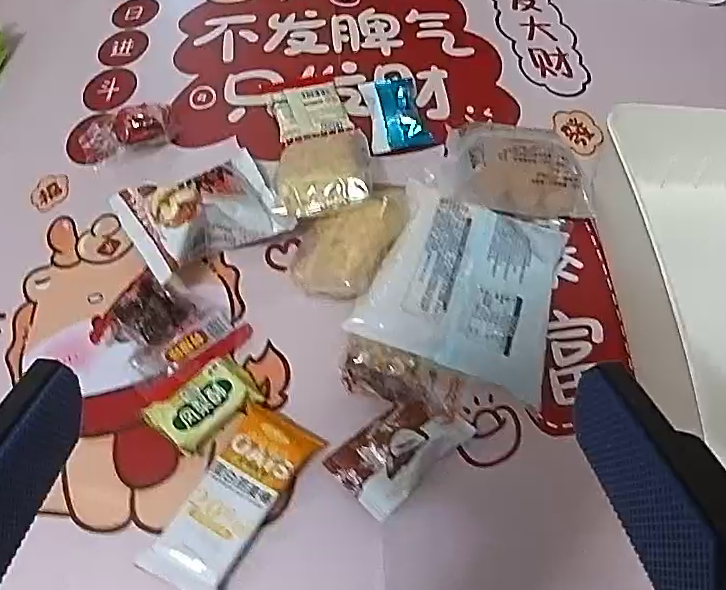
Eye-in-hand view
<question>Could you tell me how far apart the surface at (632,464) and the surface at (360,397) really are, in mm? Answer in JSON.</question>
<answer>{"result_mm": 309}</answer>
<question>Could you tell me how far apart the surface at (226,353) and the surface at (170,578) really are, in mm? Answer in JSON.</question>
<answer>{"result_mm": 152}</answer>
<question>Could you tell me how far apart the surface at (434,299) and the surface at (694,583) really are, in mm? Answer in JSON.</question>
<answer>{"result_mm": 314}</answer>
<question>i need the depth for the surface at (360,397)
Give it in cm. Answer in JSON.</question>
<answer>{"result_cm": 39.7}</answer>
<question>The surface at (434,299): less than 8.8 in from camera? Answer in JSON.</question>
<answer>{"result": false}</answer>
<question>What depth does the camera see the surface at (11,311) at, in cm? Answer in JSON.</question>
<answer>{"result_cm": 41.1}</answer>
